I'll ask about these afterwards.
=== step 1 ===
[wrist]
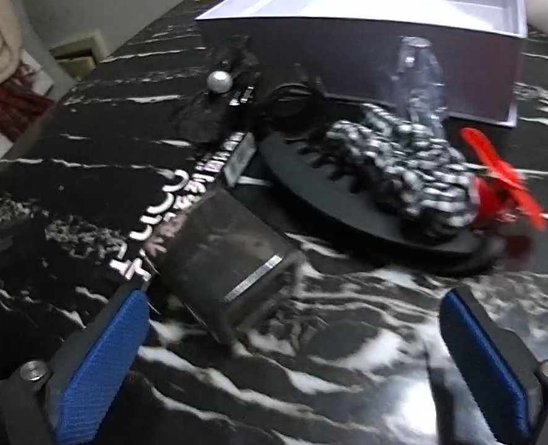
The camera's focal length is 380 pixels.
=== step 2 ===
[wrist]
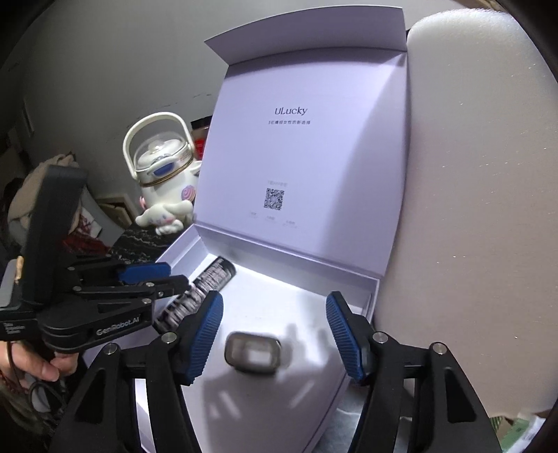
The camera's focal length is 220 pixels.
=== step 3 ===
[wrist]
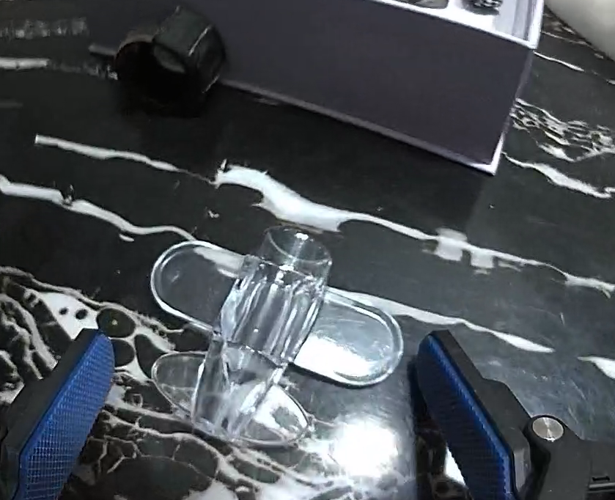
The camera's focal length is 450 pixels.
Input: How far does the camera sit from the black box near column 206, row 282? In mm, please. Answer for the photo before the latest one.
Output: 231
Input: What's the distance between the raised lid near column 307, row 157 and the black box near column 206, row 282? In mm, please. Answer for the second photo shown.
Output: 170
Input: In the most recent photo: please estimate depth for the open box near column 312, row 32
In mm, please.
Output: 155
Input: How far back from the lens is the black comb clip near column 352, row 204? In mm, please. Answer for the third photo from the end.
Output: 156
